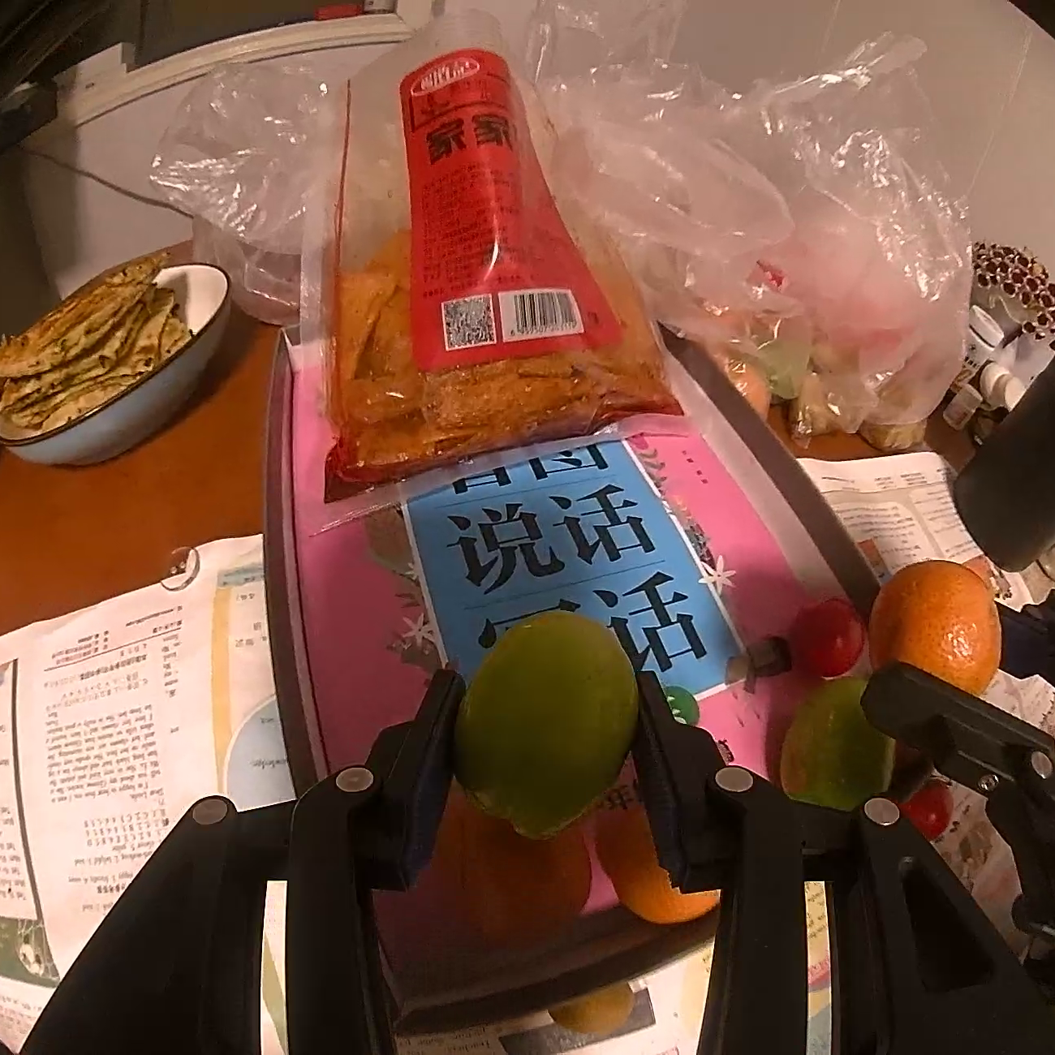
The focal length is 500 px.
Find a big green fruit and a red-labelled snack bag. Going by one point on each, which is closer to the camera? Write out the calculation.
Big green fruit: at (549, 708), depth ≈ 9.3 cm
Red-labelled snack bag: at (485, 320), depth ≈ 18.2 cm
Comparison: 9.3 < 18.2
Answer: big green fruit
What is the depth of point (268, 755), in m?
0.147
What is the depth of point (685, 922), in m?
0.115
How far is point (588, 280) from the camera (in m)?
0.213
